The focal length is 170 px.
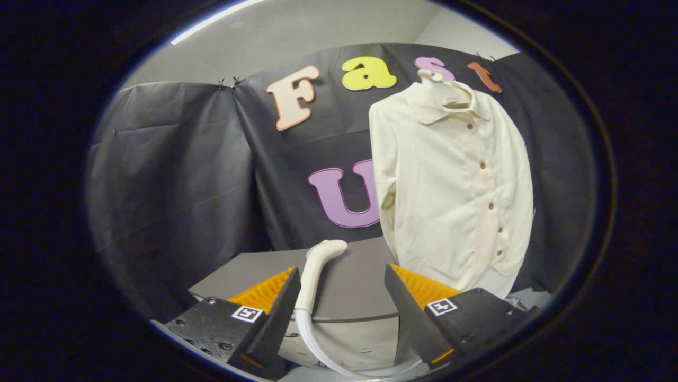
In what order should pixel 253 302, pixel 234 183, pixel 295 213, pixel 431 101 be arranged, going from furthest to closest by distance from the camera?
pixel 295 213 → pixel 234 183 → pixel 431 101 → pixel 253 302

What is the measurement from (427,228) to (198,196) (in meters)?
0.71

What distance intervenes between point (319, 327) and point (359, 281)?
0.422 ft

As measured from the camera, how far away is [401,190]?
30.6 centimetres

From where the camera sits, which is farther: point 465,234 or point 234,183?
point 234,183

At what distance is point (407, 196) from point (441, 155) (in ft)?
0.38

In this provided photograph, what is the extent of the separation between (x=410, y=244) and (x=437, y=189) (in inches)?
5.26

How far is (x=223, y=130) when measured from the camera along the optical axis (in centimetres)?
55.4

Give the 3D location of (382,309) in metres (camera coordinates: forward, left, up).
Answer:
(0.202, -0.059, -0.189)

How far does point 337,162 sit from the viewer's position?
64.9cm

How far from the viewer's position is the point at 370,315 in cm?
19.4

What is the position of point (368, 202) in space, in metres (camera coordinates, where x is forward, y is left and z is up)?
(0.676, -0.101, -0.020)

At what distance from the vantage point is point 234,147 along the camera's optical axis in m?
0.58

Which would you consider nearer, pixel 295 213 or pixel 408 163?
pixel 408 163

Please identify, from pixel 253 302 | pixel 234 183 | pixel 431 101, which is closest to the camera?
pixel 253 302

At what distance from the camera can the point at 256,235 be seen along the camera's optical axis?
0.63 meters

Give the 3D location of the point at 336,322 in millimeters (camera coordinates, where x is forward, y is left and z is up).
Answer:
(199, 9, -219)

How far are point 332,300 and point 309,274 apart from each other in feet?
0.24

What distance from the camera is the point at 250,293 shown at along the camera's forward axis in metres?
0.09

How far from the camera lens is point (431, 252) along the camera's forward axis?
303mm

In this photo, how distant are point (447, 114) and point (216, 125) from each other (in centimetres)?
81.6

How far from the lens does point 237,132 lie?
0.59 metres

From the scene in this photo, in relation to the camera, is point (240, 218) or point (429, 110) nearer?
point (429, 110)
